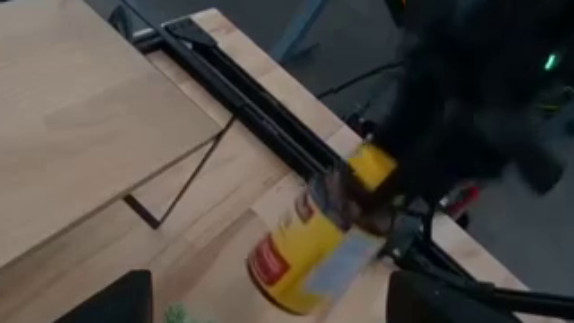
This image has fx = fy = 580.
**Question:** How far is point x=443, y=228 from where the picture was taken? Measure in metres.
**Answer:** Roughly 0.880 metres.

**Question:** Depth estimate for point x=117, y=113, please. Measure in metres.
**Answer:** Roughly 0.447 metres.

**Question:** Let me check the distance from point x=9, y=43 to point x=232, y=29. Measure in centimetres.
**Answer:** Roughly 53.5 centimetres.

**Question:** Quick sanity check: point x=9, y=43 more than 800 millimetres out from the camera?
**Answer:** Nope.

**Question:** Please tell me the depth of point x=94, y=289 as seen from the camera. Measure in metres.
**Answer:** Roughly 0.500 metres.

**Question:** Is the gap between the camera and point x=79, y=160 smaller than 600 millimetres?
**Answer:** Yep.

